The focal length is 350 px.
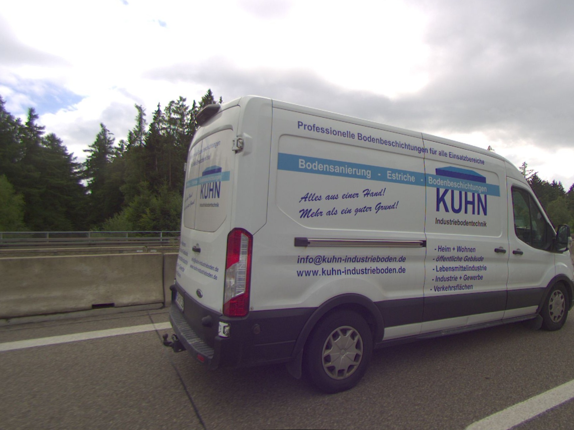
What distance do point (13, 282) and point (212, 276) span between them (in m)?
1.09

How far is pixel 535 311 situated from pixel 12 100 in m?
7.09

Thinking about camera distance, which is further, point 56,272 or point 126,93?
point 126,93

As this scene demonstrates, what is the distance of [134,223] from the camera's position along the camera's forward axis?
7.51 ft

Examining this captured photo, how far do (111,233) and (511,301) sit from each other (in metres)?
6.72

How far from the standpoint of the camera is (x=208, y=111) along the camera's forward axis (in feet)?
8.32

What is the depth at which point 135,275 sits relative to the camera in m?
2.28

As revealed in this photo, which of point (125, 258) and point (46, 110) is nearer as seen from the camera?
point (46, 110)

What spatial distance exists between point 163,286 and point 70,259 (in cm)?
55

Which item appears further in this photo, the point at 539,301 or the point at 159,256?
the point at 539,301

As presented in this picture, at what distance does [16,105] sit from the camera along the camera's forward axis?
2043mm

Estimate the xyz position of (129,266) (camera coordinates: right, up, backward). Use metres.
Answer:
(-0.98, -0.31, -2.26)

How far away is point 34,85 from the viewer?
2099 millimetres

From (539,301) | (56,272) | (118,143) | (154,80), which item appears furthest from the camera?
(539,301)

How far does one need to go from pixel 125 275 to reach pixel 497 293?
721cm

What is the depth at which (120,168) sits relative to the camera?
225 cm

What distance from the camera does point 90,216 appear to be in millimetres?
2183

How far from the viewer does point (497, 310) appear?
577cm

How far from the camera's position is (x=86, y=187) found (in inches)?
85.4

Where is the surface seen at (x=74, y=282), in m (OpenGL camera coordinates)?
(-1.24, -0.38, -2.13)

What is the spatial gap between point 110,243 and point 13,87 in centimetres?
97

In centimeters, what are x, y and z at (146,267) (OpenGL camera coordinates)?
(-90, -32, -231)

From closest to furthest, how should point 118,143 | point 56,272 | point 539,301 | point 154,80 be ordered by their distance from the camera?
point 56,272
point 118,143
point 154,80
point 539,301
